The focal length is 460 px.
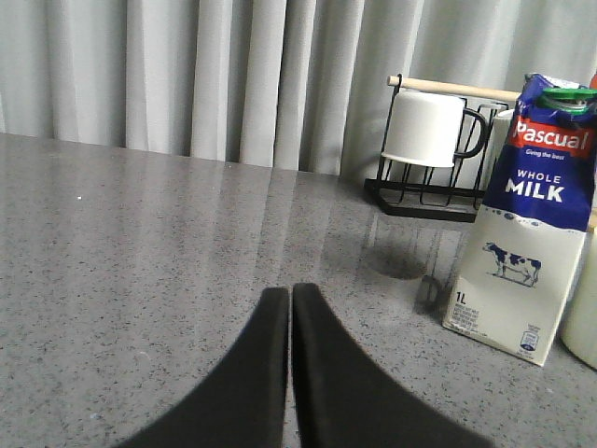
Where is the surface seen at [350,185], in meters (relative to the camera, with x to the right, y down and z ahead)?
(0.084, -0.030, 0.747)

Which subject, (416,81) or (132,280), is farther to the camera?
(416,81)

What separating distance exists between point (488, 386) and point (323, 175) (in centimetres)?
51.1

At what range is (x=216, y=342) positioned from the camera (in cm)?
31.1

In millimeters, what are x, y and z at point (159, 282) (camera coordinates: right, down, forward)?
(-114, 64, 374)

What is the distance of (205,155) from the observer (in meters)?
0.77

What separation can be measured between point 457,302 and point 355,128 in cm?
48.3

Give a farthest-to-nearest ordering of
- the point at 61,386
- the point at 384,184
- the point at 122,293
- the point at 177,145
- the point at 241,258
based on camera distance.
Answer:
the point at 177,145, the point at 384,184, the point at 241,258, the point at 122,293, the point at 61,386

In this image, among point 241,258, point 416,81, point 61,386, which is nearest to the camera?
point 61,386

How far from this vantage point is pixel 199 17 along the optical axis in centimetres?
70.8

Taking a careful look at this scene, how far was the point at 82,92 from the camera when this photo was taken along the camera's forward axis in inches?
28.73

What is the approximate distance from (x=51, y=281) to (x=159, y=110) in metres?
0.45

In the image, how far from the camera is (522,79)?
0.75m

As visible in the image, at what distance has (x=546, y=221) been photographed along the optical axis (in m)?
0.32

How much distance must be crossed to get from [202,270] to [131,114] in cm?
43.5

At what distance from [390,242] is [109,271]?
1.001ft

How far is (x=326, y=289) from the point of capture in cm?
40.4

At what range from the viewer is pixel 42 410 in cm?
24.0

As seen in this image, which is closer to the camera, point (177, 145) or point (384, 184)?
point (384, 184)

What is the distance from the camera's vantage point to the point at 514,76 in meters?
0.75

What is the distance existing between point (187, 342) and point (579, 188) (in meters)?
0.28

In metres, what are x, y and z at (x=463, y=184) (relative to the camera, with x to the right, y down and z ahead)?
(0.269, -0.031, 0.753)

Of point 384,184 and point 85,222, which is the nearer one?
point 85,222
